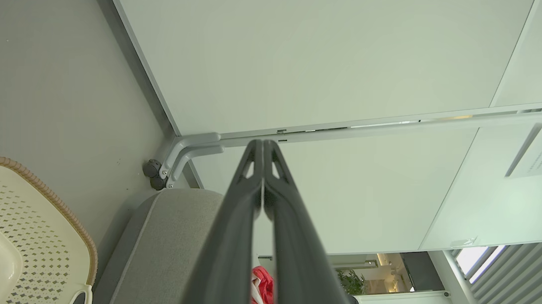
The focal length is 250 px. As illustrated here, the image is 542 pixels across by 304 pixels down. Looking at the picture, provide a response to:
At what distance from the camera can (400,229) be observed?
55.14 inches

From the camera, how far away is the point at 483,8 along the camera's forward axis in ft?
2.092

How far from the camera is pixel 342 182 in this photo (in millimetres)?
1136

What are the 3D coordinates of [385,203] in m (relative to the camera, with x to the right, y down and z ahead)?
(0.559, 0.253, 1.245)

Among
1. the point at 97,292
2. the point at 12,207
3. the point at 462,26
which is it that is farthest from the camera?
the point at 462,26

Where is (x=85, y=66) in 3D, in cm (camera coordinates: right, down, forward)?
(-48.9, -22.6, 59.0)

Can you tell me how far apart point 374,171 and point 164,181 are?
2.804 feet

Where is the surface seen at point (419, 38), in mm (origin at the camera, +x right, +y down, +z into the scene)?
(430, -326, 699)

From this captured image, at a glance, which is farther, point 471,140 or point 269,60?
point 471,140

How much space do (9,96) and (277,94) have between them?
68.0cm

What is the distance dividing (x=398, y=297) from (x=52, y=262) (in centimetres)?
467.4

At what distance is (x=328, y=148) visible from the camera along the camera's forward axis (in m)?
1.000

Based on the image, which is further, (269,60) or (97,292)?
(269,60)

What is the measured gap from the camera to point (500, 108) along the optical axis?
2.831 feet

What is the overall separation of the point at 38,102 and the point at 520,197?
1893mm

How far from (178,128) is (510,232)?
1881mm

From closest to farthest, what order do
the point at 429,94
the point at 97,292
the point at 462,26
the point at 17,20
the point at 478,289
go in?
the point at 17,20 → the point at 97,292 → the point at 462,26 → the point at 429,94 → the point at 478,289

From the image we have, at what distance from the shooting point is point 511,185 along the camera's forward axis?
1.153 metres

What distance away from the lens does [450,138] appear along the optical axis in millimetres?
961

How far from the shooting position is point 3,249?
385 millimetres

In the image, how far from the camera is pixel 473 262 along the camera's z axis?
3706 mm

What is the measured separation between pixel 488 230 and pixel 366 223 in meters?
0.707

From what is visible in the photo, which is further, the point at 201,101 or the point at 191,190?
the point at 201,101
